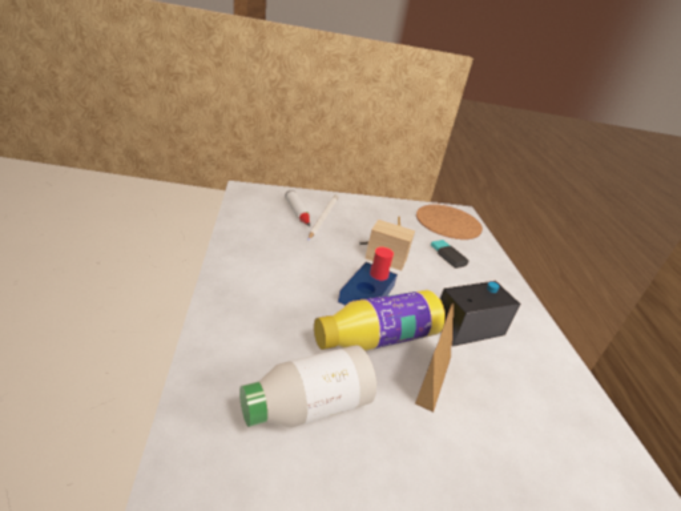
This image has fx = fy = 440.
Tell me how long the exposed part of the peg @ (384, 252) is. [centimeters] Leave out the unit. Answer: 3
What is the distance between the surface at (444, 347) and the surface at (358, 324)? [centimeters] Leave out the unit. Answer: 8
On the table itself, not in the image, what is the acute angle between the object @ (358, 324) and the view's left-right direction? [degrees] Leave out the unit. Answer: 24
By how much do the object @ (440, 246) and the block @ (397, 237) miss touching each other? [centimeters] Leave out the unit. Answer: 5
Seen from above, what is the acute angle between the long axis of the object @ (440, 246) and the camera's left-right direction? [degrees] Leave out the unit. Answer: 61
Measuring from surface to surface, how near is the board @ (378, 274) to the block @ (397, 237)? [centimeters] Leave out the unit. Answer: 3
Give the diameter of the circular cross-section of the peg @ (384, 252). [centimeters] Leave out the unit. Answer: 2
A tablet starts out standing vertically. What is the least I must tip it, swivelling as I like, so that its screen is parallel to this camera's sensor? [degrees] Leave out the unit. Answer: 33
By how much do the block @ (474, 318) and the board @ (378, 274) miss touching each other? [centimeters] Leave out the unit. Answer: 6
